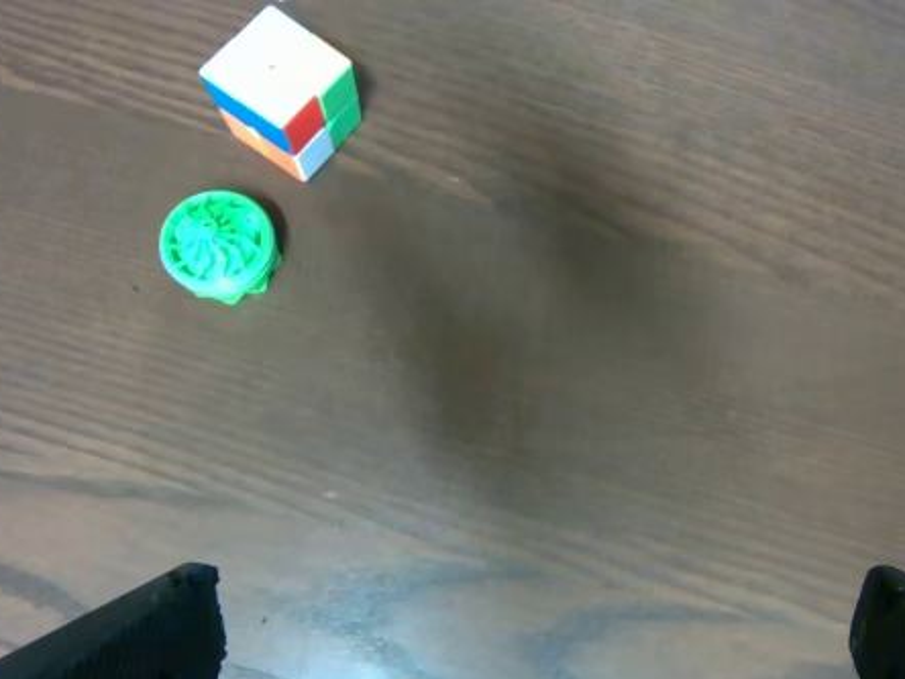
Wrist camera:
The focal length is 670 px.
Question: Sideways bump of the colourful cube at (276, 78) with the gripper: trailing edge is right or left, camera view?
[A] right
[B] left
Answer: A

Question: Which way should the gripper drift, right or left, to steer clear of the green round toy?
[A] left
[B] right
Answer: B

Question: To make the centring error on the green round toy worse, should the camera be rotated left or right?
[A] right
[B] left
Answer: A

Question: If you spun the picture half a turn, which of the green round toy or the colourful cube at (276, 78) would sit higher in the frame?
[A] the green round toy
[B] the colourful cube
Answer: A

